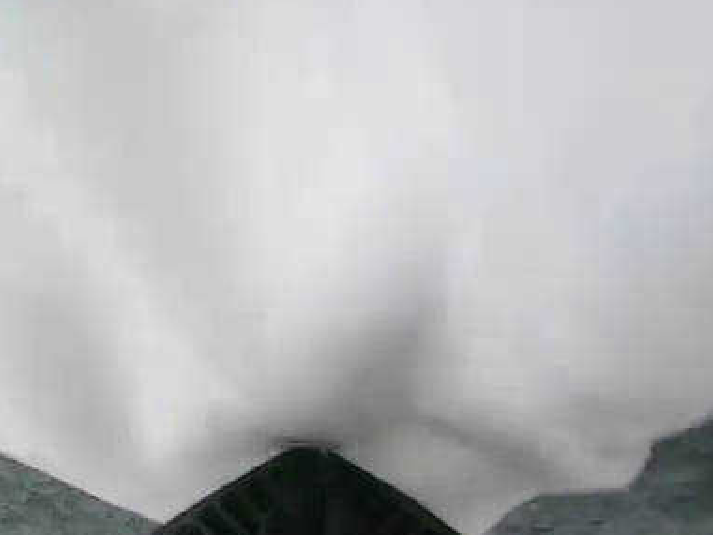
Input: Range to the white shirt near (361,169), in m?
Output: 0.110 meters
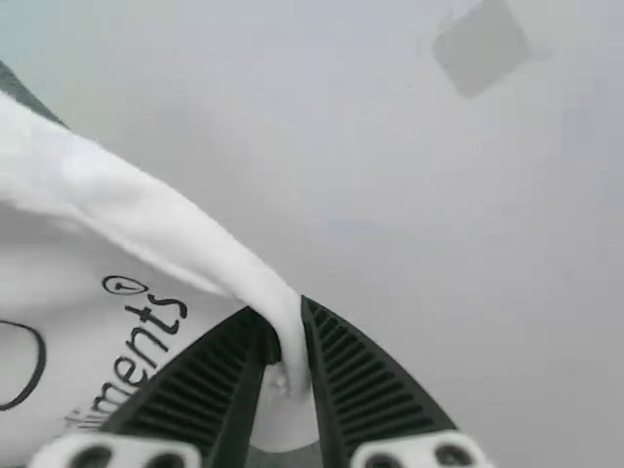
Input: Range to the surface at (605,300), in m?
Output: 0.432 meters
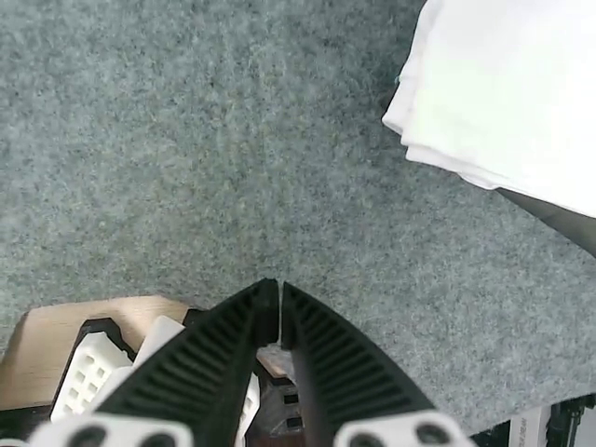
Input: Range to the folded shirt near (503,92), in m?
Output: 0.154 meters
